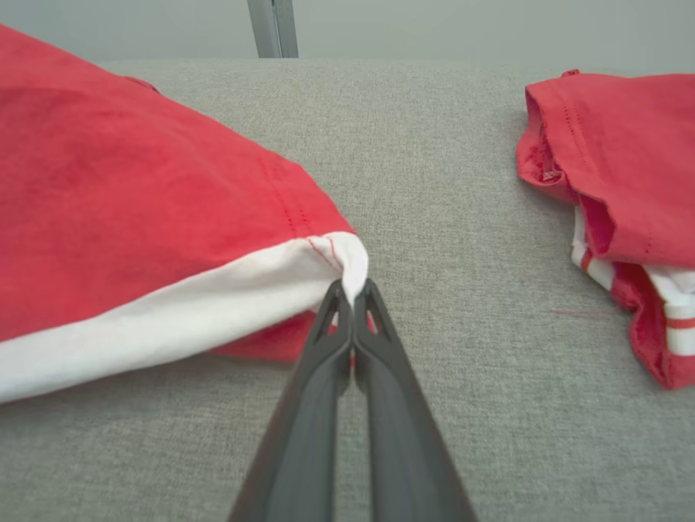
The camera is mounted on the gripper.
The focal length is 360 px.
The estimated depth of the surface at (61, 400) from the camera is thirteen centimetres.
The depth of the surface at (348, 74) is thirty centimetres.
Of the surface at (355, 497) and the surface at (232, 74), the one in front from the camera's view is the surface at (355, 497).
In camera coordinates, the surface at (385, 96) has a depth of twenty-seven centimetres.
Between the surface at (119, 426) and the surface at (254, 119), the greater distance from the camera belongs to the surface at (254, 119).
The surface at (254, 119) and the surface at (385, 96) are ten centimetres apart.
